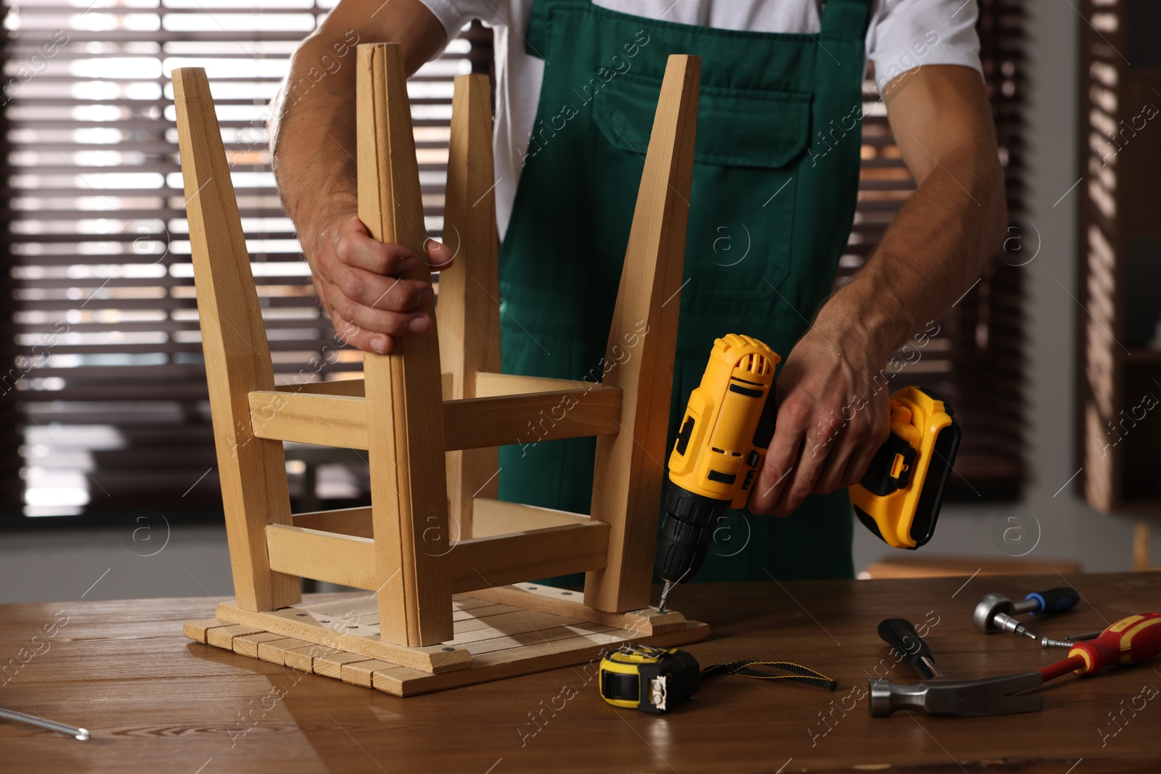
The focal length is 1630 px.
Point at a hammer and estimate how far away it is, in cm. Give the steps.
Location: (945, 690)
Opposite edges: (871, 680), (1040, 706)
Size in pixels = √((1040 − 871)² + (706 − 680)²) = 171 px
Physical size ≈ 10.6 cm
Depth = focal length × physical size / size in pixels = 1630 × 10.6 / 171 = 101.0 cm
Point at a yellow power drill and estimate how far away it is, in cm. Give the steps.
Location: (744, 445)
Opposite edges: (670, 460), (953, 456)
Size in pixels = √((953 − 670)² + (460 − 456)²) = 283 px
Physical size ≈ 19.7 cm
Depth = focal length × physical size / size in pixels = 1630 × 19.7 / 283 = 113.5 cm
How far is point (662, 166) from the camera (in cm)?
114.2
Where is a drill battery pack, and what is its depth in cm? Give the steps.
Location: (909, 470)
Opposite edges: (888, 545), (932, 391)
Size in pixels = √((932 − 888)² + (545 − 391)²) = 160 px
Physical size ≈ 11.4 cm
Depth = focal length × physical size / size in pixels = 1630 × 11.4 / 160 = 116.1 cm
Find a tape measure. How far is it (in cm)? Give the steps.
Location: (679, 675)
Opposite edges: (598, 680), (833, 680)
Size in pixels = 833 − 598 = 235 px
Physical size ≈ 14.7 cm
Depth = focal length × physical size / size in pixels = 1630 × 14.7 / 235 = 102.0 cm
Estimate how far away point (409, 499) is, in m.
1.042
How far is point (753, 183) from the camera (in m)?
1.424
